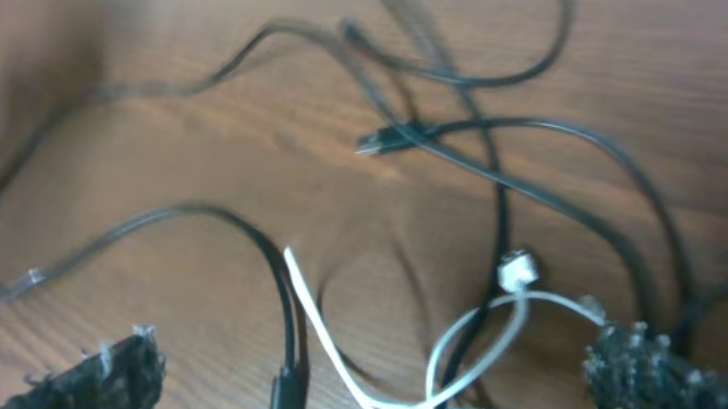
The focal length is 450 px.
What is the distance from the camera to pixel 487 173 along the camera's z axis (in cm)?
23.8

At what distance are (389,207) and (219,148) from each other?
13.2cm

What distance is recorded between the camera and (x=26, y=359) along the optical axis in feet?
0.89

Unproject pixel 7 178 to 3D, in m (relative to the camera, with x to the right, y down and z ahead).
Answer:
(-0.289, -0.021, 0.355)

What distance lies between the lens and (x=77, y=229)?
308mm

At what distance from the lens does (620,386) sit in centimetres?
7.7

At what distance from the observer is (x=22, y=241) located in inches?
12.52

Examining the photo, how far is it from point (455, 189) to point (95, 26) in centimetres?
38.7

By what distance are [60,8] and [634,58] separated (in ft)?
1.70

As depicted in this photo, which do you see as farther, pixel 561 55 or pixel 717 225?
pixel 561 55

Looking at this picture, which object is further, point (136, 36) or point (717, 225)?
point (136, 36)

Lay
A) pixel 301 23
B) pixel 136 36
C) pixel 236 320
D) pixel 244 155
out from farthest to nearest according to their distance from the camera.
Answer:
pixel 136 36, pixel 301 23, pixel 244 155, pixel 236 320

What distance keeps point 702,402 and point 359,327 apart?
17.0 centimetres

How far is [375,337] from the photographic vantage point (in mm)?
217

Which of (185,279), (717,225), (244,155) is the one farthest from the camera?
(244,155)

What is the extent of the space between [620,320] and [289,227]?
173 millimetres

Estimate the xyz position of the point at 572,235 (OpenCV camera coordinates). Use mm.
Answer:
(100, 15, 213)

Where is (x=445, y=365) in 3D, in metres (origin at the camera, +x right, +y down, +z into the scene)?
(0.038, 0.074, 0.203)

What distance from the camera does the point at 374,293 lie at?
0.23 m

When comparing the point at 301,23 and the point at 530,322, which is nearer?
the point at 530,322

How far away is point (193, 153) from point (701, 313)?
29.9cm

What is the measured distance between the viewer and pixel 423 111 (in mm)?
269

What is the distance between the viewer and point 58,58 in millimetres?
412
